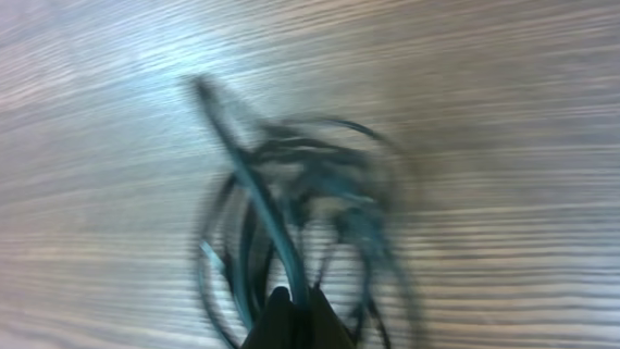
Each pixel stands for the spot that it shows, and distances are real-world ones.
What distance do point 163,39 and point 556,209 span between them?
0.266 meters

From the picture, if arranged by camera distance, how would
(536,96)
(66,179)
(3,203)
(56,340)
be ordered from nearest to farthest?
1. (536,96)
2. (66,179)
3. (3,203)
4. (56,340)

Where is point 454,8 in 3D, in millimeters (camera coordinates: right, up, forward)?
(75, 87, 186)

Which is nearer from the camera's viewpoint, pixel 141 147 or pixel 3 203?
pixel 141 147

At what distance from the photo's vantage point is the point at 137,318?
0.316 m

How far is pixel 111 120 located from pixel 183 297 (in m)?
0.156

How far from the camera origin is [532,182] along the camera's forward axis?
0.633 ft

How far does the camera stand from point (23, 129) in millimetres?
308

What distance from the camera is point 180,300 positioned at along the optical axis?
0.294 metres

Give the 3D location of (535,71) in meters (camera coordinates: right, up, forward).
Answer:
(0.115, 0.053, 0.181)

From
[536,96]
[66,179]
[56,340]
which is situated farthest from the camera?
[56,340]

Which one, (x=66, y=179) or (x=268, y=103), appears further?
(x=66, y=179)

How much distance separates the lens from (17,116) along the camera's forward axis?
1.006 feet

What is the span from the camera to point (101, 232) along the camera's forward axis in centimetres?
30.5

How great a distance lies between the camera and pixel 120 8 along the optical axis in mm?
249

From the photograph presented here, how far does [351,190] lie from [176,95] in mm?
142

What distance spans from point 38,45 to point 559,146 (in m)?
0.376

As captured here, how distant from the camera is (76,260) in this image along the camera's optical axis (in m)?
0.325

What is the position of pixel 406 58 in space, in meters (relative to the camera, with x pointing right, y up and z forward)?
(0.054, 0.065, 0.198)

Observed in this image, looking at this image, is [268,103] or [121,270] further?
[121,270]

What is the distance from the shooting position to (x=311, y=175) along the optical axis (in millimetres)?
231

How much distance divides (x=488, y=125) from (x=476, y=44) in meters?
0.044

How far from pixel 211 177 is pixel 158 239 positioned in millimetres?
80
